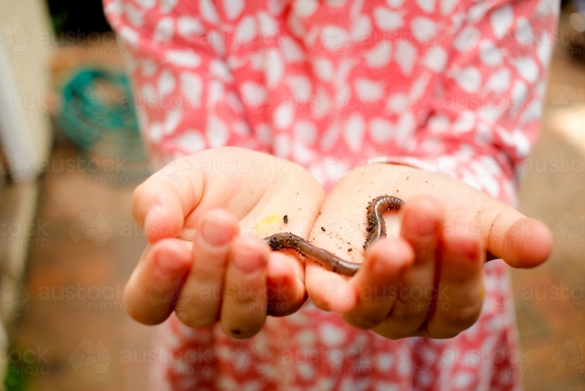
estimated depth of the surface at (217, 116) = 81.8 cm
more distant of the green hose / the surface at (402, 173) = the green hose
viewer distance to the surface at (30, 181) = 173.6 cm
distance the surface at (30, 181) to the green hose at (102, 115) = 38.7 cm
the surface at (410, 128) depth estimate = 83.8 cm
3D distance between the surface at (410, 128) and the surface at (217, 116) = 24.7 cm
